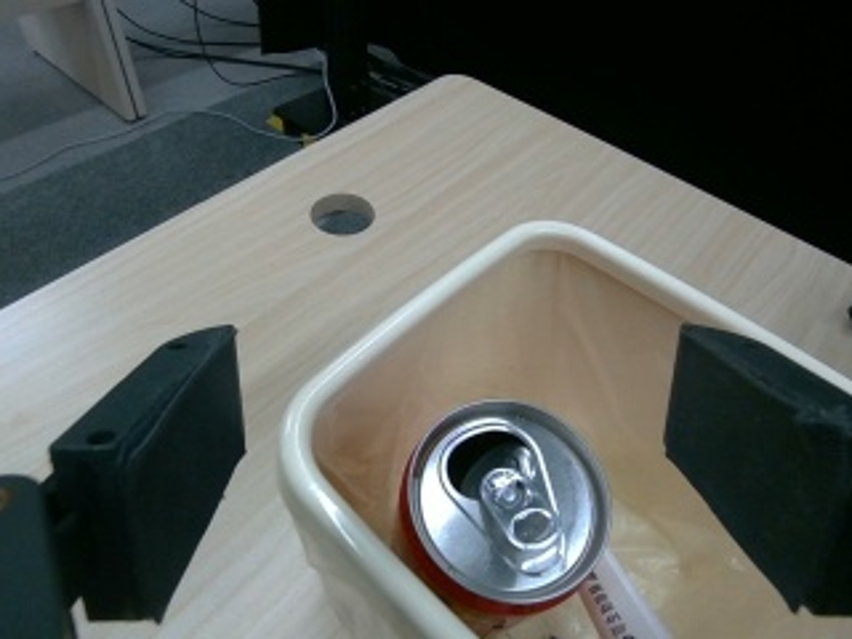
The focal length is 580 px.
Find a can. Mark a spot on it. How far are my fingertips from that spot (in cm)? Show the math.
Where the fingertips would meet: pixel (462, 358), depth ~ 11.4 cm
Can: pixel (504, 485), depth ~ 15.6 cm
Ahead = object depth - fingertip depth = 15.6 - 11.4 = 4.2 cm
Right of the fingertips ~ 1.5 cm
Down from the fingertips ~ 3.7 cm
Distance = sqrt(ahead**2 + right**2 + down**2) = sqrt(4.2**2 + 1.5**2 + 3.7**2) = 5.8 cm
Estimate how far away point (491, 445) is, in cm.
16.3
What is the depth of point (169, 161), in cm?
150.6
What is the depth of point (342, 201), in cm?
47.2
